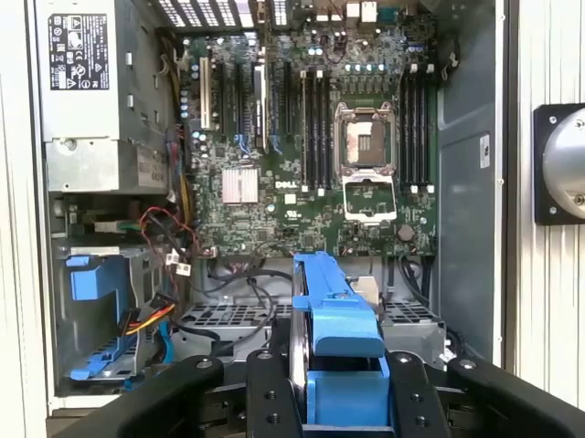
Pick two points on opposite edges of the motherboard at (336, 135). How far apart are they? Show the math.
Physical span ≈ 32.0 cm
Edge pixels: (185, 139), (435, 134)
Span in pixels = sqrt((435 - 185)^2 + (139 - 134)^2) = 250 px
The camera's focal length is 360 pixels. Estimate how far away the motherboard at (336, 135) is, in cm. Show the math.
Depth = focal length * physical span / span in pixels = 360 * 32.0 / 250 = 46.1 cm
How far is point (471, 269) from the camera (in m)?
0.38
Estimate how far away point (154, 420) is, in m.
0.09
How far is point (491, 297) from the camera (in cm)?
32.7
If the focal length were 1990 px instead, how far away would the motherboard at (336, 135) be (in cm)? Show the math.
Depth = focal length * physical span / span in pixels = 1990 * 32.0 / 250 = 254.7 cm
